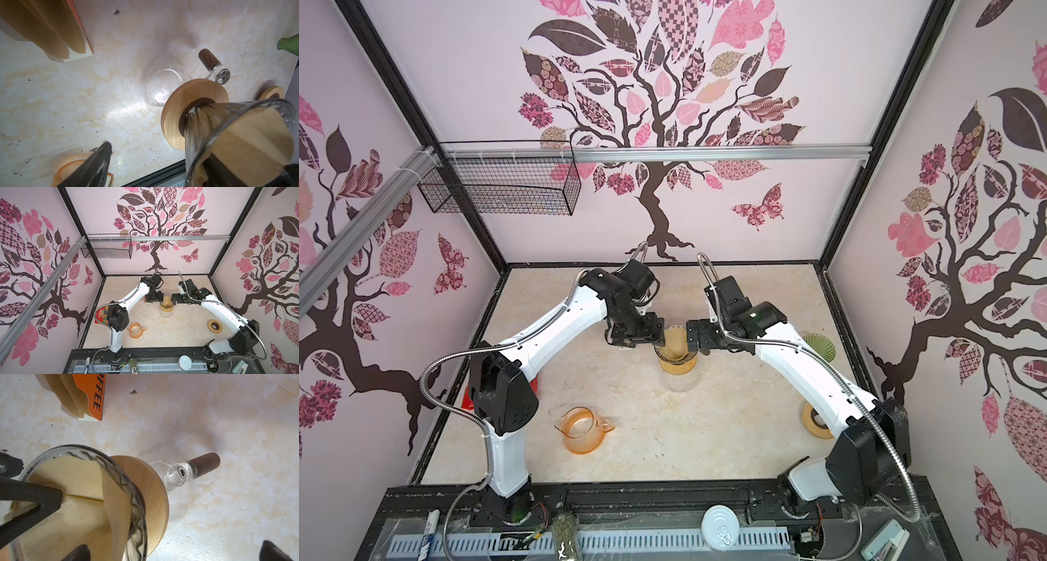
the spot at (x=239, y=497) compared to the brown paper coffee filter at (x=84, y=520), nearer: the brown paper coffee filter at (x=84, y=520)
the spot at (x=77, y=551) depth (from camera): 9.5 centimetres
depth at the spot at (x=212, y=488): 26.0 centimetres
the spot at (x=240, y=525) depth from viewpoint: 24.7 centimetres
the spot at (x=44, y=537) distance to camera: 14.9 centimetres
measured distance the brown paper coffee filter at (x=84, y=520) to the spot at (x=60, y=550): 2.5 centimetres
